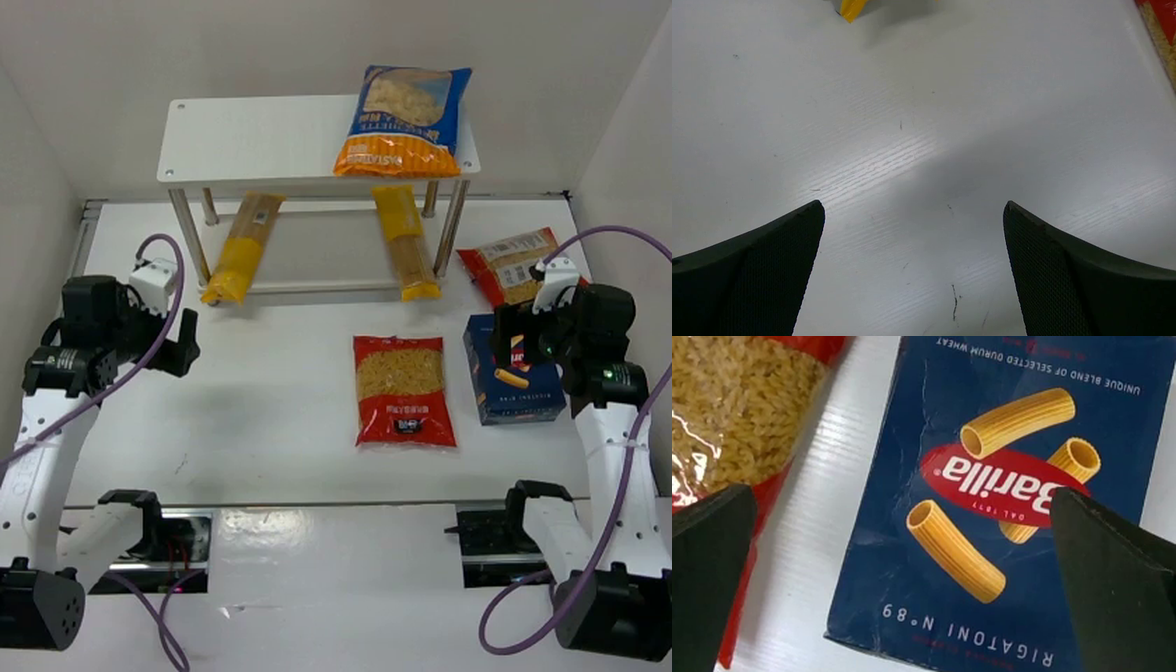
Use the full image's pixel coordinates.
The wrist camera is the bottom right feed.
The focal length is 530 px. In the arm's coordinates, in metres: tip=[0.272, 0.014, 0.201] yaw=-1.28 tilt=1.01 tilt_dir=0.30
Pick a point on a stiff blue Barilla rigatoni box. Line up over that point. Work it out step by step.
Stiff blue Barilla rigatoni box: at (1009, 493)
Where the gripper would land: (915, 499)
Offset right in the image: about 0.048 m
Offset up in the image: about 0.003 m
Image right, in the arm's axes = (cos(yaw), sin(yaw)) = (cos(-1.28), sin(-1.28)) = (0.287, -0.958)
Image up, in the arm's axes = (-sin(yaw), cos(yaw)) = (0.958, 0.287)
Move = offset right * image right + offset up * image up = 0.048 * (0.287, -0.958) + 0.003 * (0.958, 0.287) = (0.017, -0.045) m
Goal = tip + move = (0.272, 0.014) + (0.017, -0.045) = (0.289, -0.031) m
Distance to move = sqrt(0.017^2 + (-0.045)^2) = 0.048 m
Lined up to begin with (within 0.02 m)? 0.048 >= 0.02, so no
